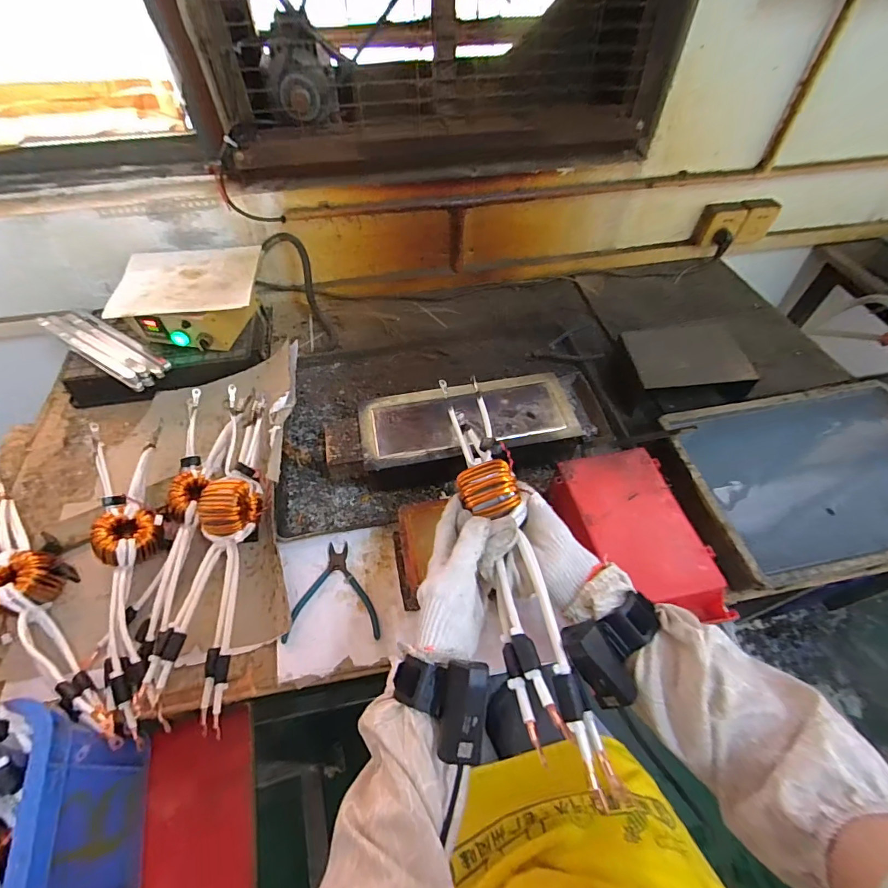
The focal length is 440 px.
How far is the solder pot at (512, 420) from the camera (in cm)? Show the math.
Edge pixels: (360, 442), (570, 402)
Real span across the view: about 36.0 cm
Span in the image = sqrt((570 - 360)^2 + (442 - 402)^2) = 214 px
Depth = focal length * real span / span in the image = 440 * 36.0 / 214 = 74.0 cm
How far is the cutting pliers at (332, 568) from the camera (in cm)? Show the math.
Edge pixels: (330, 542), (379, 640)
Real span across the view: about 15.4 cm
Span in the image = sqrt((379 - 330)^2 + (640 - 542)^2) = 110 px
Depth = focal length * real span / span in the image = 440 * 15.4 / 110 = 61.6 cm
